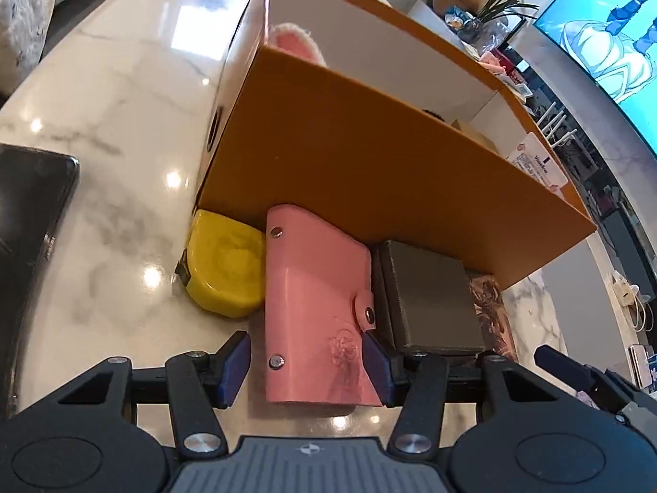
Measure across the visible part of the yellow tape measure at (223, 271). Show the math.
Real size ~ 5.1 cm
Edges: (210, 312), (240, 222)
Size in the image = sqrt((240 - 210)**2 + (312 - 222)**2) = 95 px
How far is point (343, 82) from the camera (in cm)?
12.8
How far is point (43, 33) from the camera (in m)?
0.536
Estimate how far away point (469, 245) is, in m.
0.237
